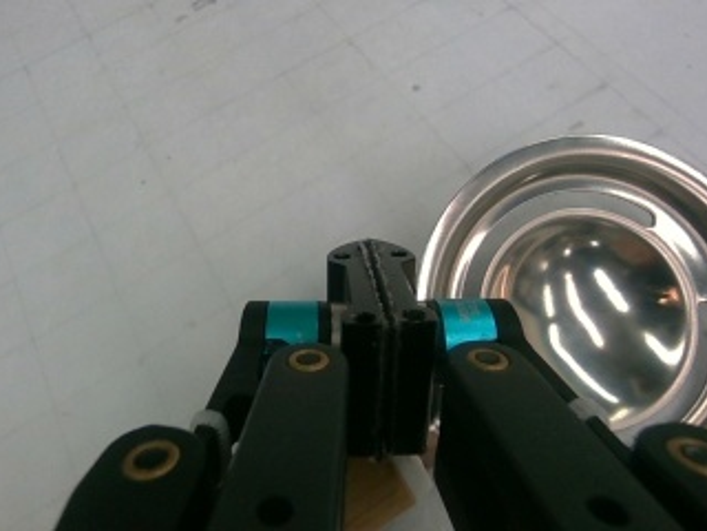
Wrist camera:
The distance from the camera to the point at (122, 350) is 4 inches.
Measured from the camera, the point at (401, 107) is 5 inches away.
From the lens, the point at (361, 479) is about 3 inches away.
